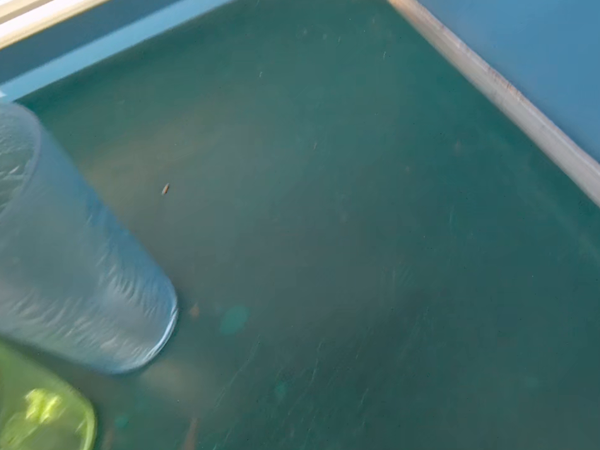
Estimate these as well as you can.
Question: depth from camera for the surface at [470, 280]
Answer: roughly 25.7 cm

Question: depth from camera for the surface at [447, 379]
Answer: roughly 22.8 cm

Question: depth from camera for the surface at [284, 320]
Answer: roughly 26.5 cm

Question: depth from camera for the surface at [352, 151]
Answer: roughly 33.1 cm

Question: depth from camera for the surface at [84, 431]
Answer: roughly 24.4 cm

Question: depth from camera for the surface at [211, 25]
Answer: roughly 45.5 cm

